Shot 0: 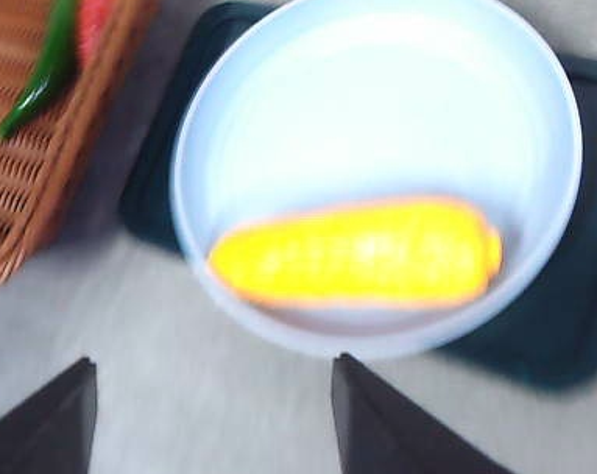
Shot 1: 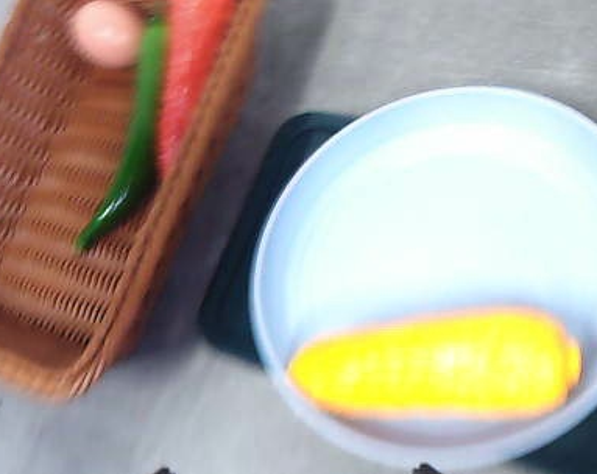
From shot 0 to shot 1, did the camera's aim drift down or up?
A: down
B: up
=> B
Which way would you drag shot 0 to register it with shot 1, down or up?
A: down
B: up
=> A
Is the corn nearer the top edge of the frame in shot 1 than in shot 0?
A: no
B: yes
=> A
